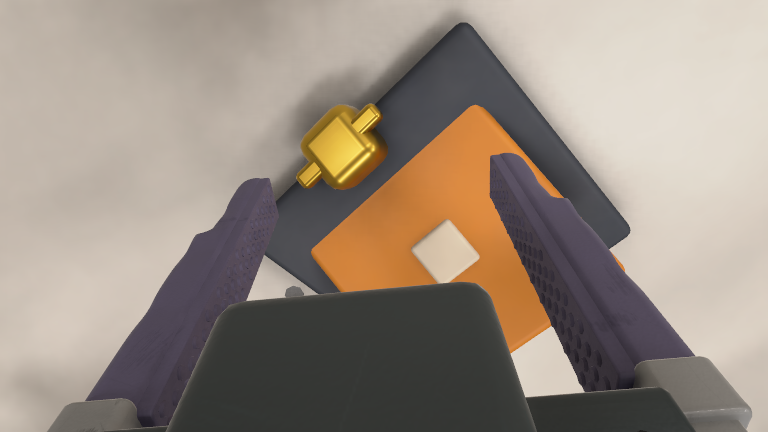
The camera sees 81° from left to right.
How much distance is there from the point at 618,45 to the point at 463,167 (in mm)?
107

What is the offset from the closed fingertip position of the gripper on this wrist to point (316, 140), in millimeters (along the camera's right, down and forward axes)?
(-32, -26, 51)

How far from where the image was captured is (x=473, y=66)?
22.0 cm

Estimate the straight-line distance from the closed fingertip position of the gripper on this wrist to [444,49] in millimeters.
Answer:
89

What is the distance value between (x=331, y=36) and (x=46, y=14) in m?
0.136

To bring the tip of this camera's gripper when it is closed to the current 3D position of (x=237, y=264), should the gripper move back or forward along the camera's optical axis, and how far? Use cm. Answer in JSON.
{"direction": "back", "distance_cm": 4.4}

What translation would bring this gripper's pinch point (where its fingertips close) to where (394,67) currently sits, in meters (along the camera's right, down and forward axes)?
(0.007, -0.067, 0.069)

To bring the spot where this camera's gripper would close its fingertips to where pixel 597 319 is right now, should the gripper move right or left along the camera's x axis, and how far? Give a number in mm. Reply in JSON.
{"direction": "right", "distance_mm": 43}

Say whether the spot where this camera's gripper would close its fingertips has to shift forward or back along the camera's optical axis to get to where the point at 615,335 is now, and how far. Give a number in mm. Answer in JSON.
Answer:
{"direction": "back", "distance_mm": 85}

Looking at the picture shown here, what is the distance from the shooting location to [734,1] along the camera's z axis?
23.3 centimetres

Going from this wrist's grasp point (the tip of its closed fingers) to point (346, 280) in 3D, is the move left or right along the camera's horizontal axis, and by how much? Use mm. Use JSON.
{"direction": "left", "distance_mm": 21}

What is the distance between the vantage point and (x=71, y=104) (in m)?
0.235

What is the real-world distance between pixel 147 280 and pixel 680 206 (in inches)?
13.76

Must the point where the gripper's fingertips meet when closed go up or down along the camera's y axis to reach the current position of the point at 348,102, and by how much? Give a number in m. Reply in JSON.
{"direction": "up", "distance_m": 0.051}

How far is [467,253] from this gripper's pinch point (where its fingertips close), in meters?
0.088

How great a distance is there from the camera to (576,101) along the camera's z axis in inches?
9.96

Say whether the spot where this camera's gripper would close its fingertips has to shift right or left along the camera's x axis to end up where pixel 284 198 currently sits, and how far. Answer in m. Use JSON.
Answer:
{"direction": "left", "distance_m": 0.054}

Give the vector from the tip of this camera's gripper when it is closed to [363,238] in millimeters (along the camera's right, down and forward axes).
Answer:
(-11, 24, 86)

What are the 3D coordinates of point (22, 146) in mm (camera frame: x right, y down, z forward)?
(-197, -38, 244)

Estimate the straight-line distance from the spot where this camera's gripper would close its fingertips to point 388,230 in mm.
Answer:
84
